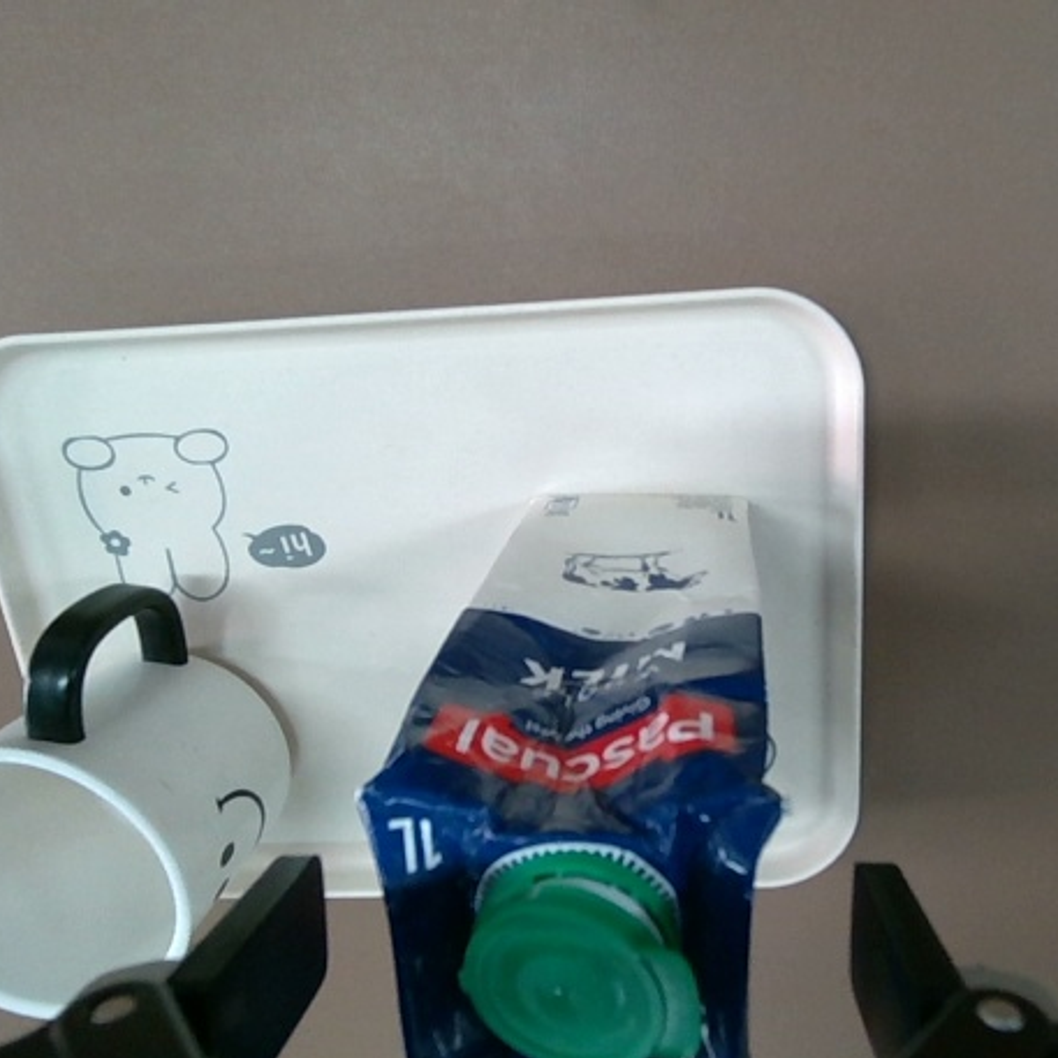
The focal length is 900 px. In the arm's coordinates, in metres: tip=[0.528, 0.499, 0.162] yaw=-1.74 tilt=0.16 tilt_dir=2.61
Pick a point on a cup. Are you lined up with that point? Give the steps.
Cup: pixel (72, 855)
Where the gripper would land: (597, 885)
Error right in the image: about -0.208 m
Error up in the image: about -0.084 m, after correcting for the viewing angle (in raw pixels, the point is above the landing spot)
Image right, in the arm's axes = (cos(yaw), sin(yaw)) = (cos(-1.74), sin(-1.74)) = (-0.168, -0.986)
Image up, in the arm's axes = (-sin(yaw), cos(yaw)) = (0.986, -0.168)
Move = error right * image right + error up * image up = -0.208 * (-0.168, -0.986) + (-0.084) * (0.986, -0.168) = (-0.048, 0.219) m
Target = tip + move = (0.528, 0.499) + (-0.048, 0.219) = (0.480, 0.718) m
Length of the move = sqrt((-0.048)^2 + 0.219^2) = 0.224 m
Lined up (within 0.02 m)? 0.224 >= 0.02, so no
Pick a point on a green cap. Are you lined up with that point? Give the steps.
Green cap: pixel (575, 973)
Where the gripper would land: (597, 885)
Error right in the image: about 0.001 m
Error up in the image: about 0.013 m, after correcting for the viewing angle (in raw pixels, the point is below the landing spot)
Image right, in the arm's axes = (cos(yaw), sin(yaw)) = (cos(-1.74), sin(-1.74)) = (-0.168, -0.986)
Image up, in the arm's axes = (-sin(yaw), cos(yaw)) = (0.986, -0.168)
Move = error right * image right + error up * image up = 0.001 * (-0.168, -0.986) + 0.013 * (0.986, -0.168) = (0.013, -0.003) m
Target = tip + move = (0.528, 0.499) + (0.013, -0.003) = (0.541, 0.496) m
Length of the move = sqrt(0.013^2 + (-0.003)^2) = 0.013 m
Lined up (within 0.02 m)? 0.013 < 0.02, so yes
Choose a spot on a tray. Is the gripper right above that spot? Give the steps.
Tray: pixel (339, 468)
Where the gripper would land: (597, 885)
Error right in the image: about -0.107 m
Error up in the image: about 0.051 m
Image right, in the arm's axes = (cos(yaw), sin(yaw)) = (cos(-1.74), sin(-1.74)) = (-0.168, -0.986)
Image up, in the arm's axes = (-sin(yaw), cos(yaw)) = (0.986, -0.168)
Move = error right * image right + error up * image up = -0.107 * (-0.168, -0.986) + 0.051 * (0.986, -0.168) = (0.068, 0.097) m
Target = tip + move = (0.528, 0.499) + (0.068, 0.097) = (0.596, 0.596) m
Length of the move = sqrt(0.068^2 + 0.097^2) = 0.118 m
Lined up (within 0.02 m)? 0.118 >= 0.02, so no
